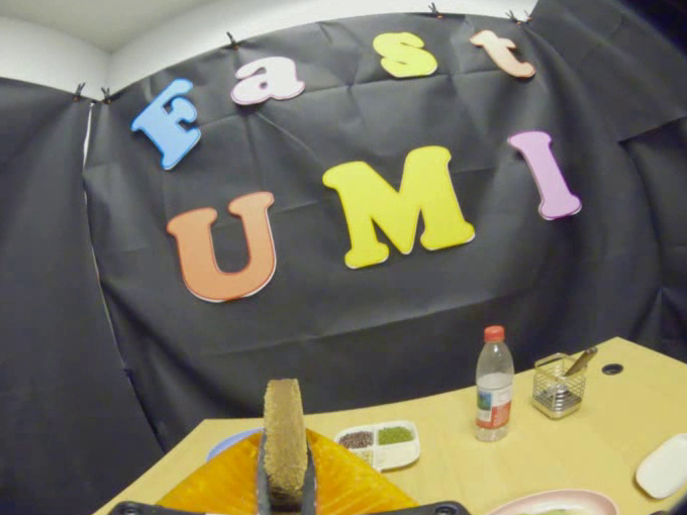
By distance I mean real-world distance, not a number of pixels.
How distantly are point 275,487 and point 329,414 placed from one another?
0.711 metres

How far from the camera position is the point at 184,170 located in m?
0.865

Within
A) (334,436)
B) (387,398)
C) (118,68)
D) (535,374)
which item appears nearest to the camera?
(535,374)

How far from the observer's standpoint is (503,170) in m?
0.833

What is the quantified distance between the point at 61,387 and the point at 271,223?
779 mm

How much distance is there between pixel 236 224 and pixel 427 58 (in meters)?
0.887

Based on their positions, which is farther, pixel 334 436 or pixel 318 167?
pixel 318 167

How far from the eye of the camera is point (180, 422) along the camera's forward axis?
0.765 meters

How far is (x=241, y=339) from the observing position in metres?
0.816

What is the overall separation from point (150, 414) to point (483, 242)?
1.132m

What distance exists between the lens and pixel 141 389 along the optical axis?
75.0cm

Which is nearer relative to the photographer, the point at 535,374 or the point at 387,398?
the point at 535,374

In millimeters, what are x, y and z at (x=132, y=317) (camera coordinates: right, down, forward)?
(-600, 189, 778)

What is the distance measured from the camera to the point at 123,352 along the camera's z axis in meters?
0.751

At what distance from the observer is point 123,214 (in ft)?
2.632

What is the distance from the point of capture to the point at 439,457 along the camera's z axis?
16.95 inches

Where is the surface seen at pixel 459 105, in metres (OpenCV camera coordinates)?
(0.371, -0.539, 0.852)

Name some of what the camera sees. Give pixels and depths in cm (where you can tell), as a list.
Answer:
- desk (453, 461): 40.7 cm
- white dish (672, 465)
- water bottle (493, 387)
- pink-rimmed plate (599, 511)
- wire basket (560, 387)
- small divided dish (381, 443): 50.2 cm
